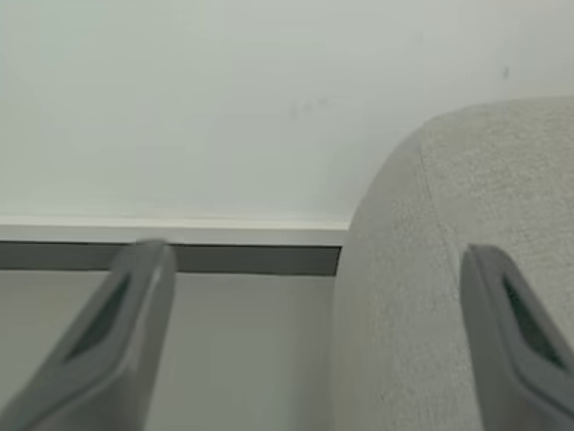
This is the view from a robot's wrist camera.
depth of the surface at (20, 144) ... 29.5 inches
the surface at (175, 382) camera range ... 27.9 inches
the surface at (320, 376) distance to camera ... 28.1 inches
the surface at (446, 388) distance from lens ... 11.6 inches
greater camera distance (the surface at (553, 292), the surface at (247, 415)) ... The surface at (247, 415)
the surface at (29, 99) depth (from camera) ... 28.4 inches
